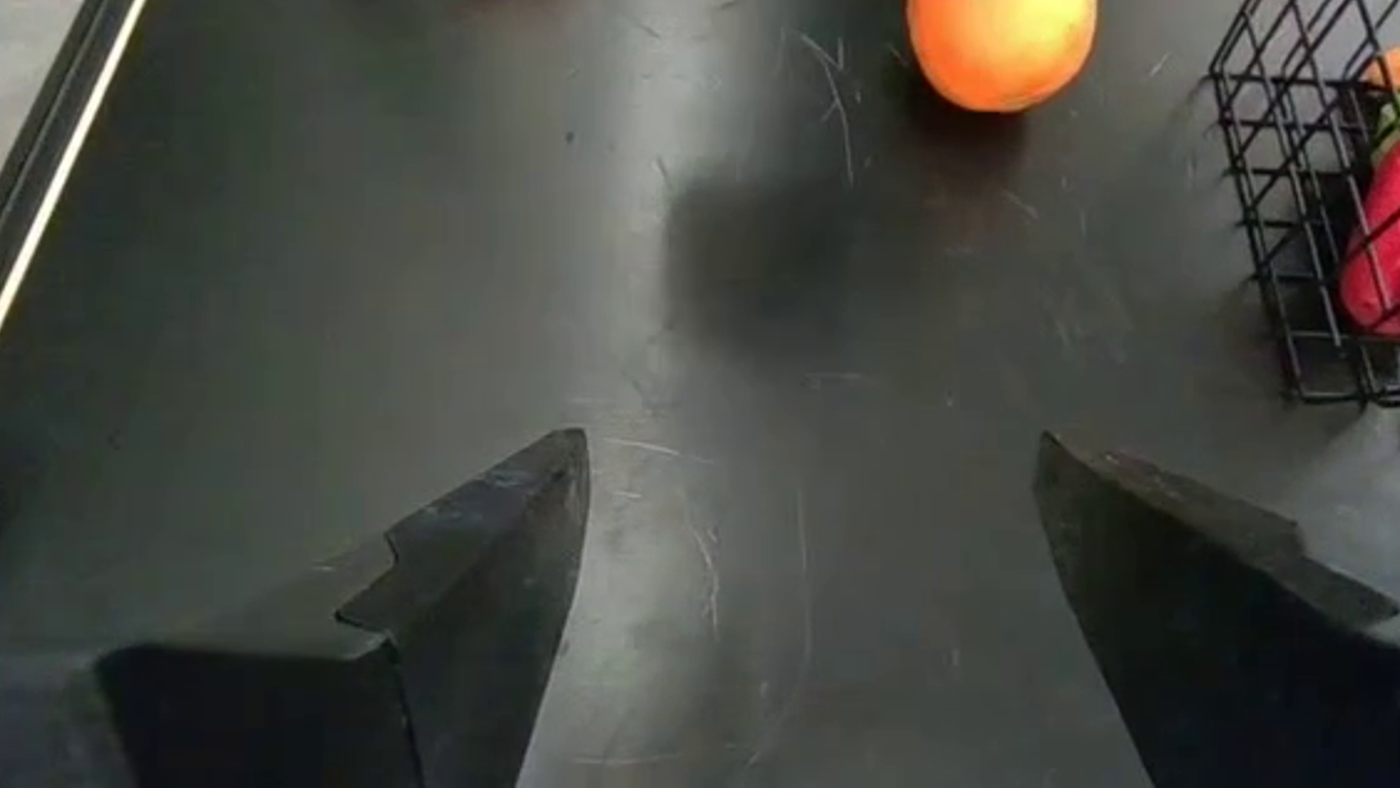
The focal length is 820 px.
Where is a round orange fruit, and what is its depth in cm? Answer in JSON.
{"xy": [1000, 6], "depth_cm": 29.0}
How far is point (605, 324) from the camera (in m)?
0.30
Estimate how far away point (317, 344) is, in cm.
29.4
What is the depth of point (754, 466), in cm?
28.4
